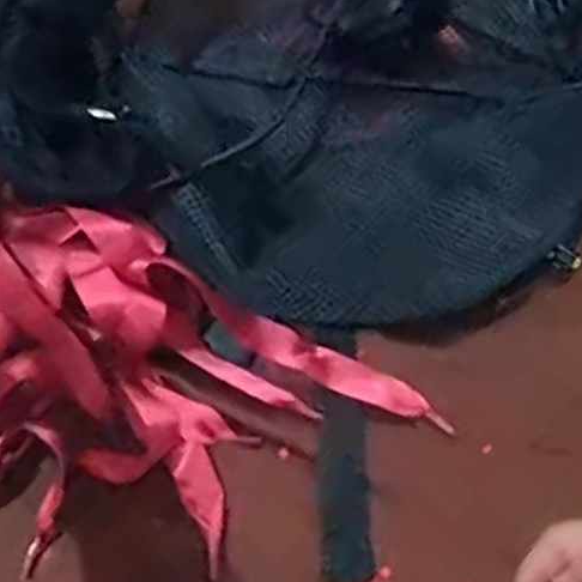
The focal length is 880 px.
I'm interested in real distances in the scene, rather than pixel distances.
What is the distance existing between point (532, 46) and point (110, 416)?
0.31 metres

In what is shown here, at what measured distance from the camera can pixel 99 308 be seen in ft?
1.41

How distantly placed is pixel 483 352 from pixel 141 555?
20.5cm

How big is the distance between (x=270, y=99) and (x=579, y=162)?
0.600 ft

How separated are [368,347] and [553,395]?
101 millimetres

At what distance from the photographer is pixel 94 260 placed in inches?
17.28

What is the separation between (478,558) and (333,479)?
0.08 meters

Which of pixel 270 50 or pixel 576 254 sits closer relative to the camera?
pixel 576 254

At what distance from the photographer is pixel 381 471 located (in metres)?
0.45

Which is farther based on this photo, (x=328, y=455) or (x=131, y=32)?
(x=131, y=32)

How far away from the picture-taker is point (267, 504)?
45.4 centimetres

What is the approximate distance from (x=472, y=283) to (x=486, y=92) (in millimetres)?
113

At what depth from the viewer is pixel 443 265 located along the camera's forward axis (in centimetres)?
48.3

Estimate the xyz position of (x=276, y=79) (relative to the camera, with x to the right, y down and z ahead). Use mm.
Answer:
(-9, -127, 520)

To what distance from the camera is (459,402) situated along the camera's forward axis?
46.0cm

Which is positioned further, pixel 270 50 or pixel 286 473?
pixel 270 50

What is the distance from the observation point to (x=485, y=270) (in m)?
0.48

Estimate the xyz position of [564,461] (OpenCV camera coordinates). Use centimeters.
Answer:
(14.0, 8.7, 44.8)

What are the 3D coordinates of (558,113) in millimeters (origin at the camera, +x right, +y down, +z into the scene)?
(151, -100, 486)

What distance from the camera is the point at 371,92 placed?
0.51 m

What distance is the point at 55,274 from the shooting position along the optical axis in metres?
0.44
